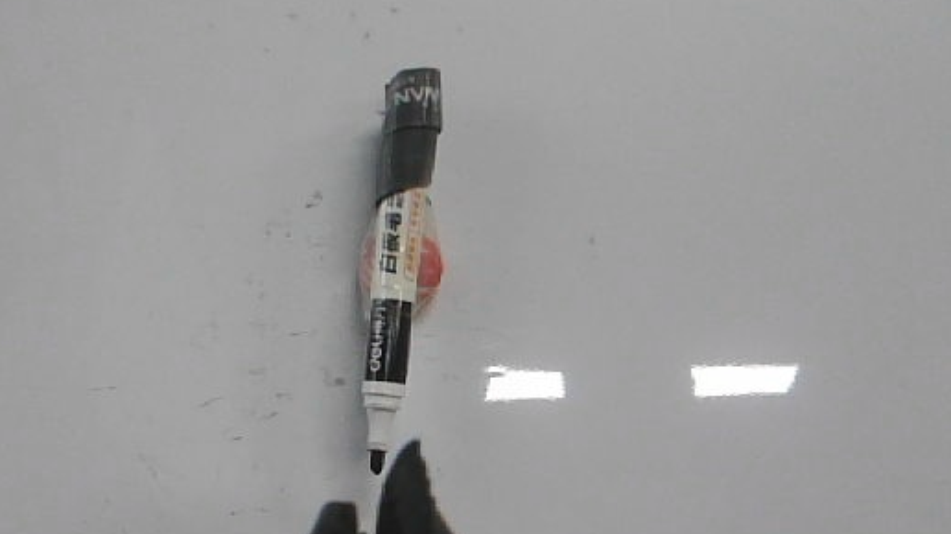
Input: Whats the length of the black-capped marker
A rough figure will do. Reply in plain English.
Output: Best guess, 138 millimetres.
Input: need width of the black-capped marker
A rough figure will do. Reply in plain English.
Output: Just about 16 millimetres.
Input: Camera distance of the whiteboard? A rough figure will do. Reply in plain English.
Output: Its depth is about 338 millimetres.
